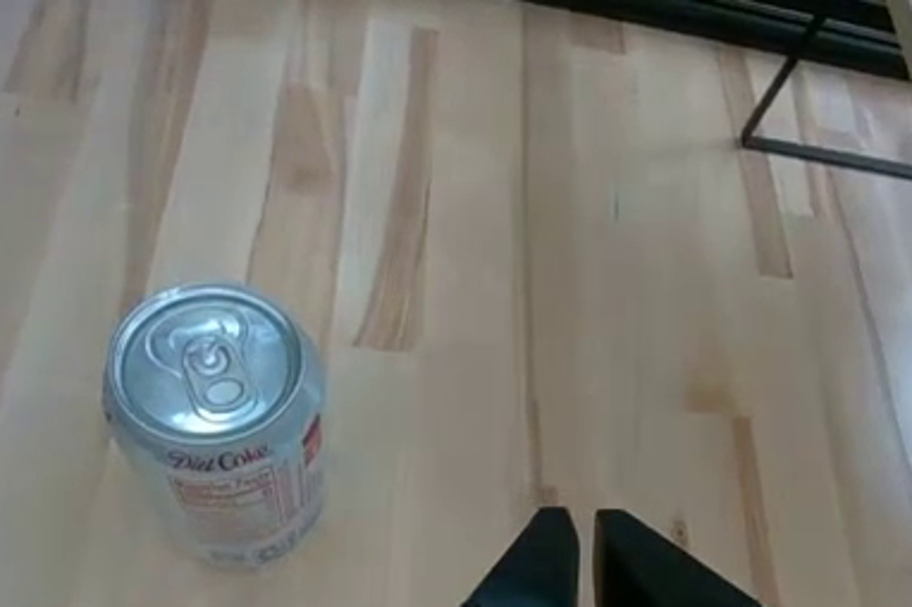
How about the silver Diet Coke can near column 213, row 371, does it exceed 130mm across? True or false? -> False
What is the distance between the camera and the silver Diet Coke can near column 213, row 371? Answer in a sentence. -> The silver Diet Coke can near column 213, row 371 sits 22.4cm from the camera.
